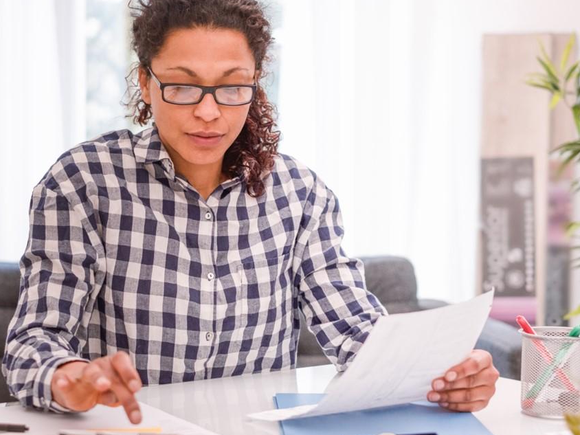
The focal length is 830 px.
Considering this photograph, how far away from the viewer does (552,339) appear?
1.11 meters

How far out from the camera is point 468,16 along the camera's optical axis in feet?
10.9

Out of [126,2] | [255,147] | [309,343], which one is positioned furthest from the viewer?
[126,2]

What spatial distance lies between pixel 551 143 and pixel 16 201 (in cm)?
201

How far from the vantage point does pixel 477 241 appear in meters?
3.28

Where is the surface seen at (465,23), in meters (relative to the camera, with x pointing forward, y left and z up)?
(3.31, -0.69, 0.76)

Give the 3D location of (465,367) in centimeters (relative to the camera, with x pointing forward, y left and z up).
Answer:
(113, -23, -20)

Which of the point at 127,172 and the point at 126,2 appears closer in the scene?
the point at 127,172

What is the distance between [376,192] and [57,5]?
138 centimetres

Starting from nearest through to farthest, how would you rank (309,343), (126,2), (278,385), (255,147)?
(278,385)
(255,147)
(309,343)
(126,2)

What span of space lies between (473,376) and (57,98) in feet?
7.13

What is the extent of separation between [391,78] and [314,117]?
0.36 metres

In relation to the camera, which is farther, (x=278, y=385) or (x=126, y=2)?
(x=126, y=2)

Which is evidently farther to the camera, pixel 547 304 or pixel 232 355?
pixel 547 304

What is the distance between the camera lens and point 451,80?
3303 mm

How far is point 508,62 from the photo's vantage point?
324 centimetres

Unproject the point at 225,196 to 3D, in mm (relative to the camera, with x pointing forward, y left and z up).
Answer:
(1490, 117, 38)

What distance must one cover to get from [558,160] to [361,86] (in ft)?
2.65

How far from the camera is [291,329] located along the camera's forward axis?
156 cm

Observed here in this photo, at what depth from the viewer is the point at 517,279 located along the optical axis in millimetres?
3245

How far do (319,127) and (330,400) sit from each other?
223cm

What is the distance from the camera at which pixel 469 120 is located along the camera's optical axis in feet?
10.8

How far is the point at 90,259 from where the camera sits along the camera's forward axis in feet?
4.30
